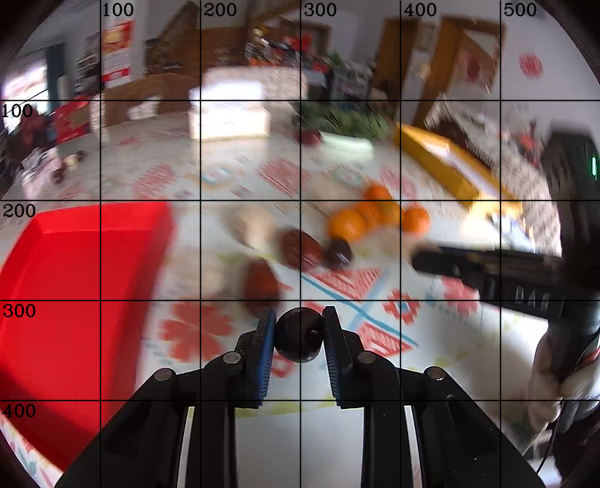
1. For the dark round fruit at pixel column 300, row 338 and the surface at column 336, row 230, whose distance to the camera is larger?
The surface at column 336, row 230.
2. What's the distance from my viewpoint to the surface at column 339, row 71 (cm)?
About 291.4 centimetres.
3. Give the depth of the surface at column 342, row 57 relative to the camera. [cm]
About 331.7 centimetres.
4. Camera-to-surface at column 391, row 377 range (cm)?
About 6.2 centimetres.
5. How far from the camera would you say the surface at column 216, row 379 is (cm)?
About 6.2 centimetres.
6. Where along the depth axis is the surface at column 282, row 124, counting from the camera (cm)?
About 46.3 centimetres.
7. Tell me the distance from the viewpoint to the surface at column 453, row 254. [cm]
About 12.8 centimetres.
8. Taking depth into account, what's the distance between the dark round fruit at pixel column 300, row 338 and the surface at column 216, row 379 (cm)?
About 5.1 centimetres.
